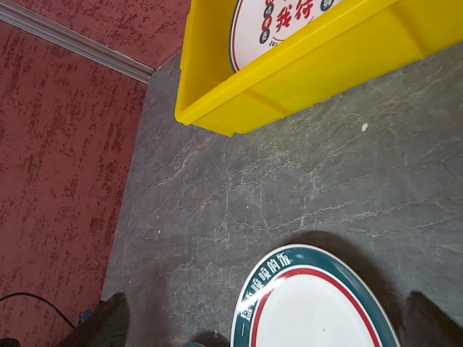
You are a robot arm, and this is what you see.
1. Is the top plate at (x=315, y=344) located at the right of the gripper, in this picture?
yes
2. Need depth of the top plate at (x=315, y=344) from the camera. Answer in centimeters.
24 centimeters.
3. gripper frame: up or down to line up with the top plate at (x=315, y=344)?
Down.
